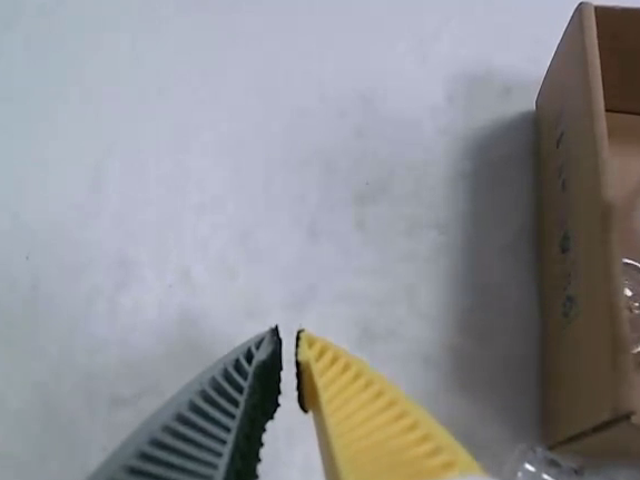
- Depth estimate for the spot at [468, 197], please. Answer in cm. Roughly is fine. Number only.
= 22
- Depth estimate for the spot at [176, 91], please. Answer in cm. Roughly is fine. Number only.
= 26
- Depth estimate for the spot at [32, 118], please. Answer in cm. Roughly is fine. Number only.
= 25
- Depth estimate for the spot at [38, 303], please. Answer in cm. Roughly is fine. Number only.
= 20
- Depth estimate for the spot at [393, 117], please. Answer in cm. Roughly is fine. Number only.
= 24
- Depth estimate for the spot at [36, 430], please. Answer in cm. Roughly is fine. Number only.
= 17
